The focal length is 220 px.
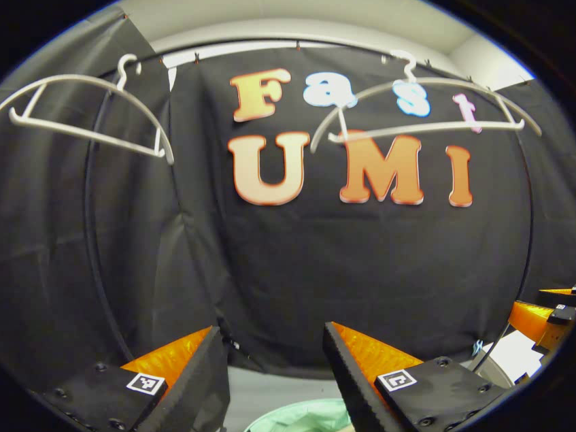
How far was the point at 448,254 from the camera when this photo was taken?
72.3cm

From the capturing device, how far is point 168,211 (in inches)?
29.14

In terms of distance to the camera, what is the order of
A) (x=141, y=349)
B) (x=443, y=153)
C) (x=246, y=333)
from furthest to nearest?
(x=246, y=333), (x=443, y=153), (x=141, y=349)

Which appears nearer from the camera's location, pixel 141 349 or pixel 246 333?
pixel 141 349

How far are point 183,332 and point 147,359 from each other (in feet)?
2.494

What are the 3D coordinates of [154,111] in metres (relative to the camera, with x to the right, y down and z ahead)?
(-0.529, -0.501, 0.669)

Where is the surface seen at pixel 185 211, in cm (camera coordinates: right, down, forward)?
(-41.7, -2.4, 81.7)

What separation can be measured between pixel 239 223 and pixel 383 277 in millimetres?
616

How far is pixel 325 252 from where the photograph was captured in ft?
2.558

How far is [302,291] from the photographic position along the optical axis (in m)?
0.806

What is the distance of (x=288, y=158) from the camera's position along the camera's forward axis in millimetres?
782

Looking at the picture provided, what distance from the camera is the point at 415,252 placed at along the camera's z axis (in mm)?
738

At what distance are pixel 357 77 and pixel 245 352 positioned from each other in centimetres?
156.8

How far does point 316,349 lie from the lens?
84.7 centimetres

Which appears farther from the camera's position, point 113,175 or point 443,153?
point 443,153

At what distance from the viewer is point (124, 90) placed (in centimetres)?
46.1

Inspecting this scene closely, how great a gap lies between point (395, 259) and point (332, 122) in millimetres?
635
